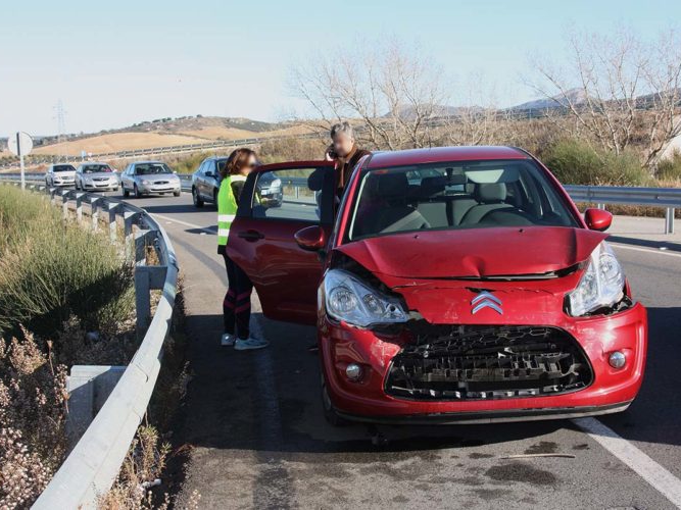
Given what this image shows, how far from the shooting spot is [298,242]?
6.22 m

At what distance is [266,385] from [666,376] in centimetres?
290

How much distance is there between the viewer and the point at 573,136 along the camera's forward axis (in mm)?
30520

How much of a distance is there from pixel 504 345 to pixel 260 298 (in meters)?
3.12

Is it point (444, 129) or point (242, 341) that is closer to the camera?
point (242, 341)

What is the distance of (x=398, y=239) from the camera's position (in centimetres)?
544

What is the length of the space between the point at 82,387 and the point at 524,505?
7.11 feet

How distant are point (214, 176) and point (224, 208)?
1898cm

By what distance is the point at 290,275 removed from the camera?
7116mm

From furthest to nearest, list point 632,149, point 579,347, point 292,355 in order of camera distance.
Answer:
point 632,149
point 292,355
point 579,347

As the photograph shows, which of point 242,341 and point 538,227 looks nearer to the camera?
point 538,227

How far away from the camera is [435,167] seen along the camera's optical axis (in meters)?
6.36

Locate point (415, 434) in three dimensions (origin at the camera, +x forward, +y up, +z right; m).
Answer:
(5.37, -1.08, 0.45)

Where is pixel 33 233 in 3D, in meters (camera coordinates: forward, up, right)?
(12.00, 0.29, -4.12)

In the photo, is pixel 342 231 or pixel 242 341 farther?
pixel 242 341

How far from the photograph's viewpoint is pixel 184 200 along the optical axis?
34598 mm

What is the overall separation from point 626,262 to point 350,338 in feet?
29.3

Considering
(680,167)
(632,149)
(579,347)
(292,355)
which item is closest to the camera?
(579,347)

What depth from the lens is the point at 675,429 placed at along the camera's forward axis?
5138 millimetres

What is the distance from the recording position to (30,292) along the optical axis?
899 centimetres

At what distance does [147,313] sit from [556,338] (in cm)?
354

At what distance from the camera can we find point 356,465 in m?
4.86

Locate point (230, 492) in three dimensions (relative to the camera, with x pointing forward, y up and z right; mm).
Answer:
(4548, -1211, -562)
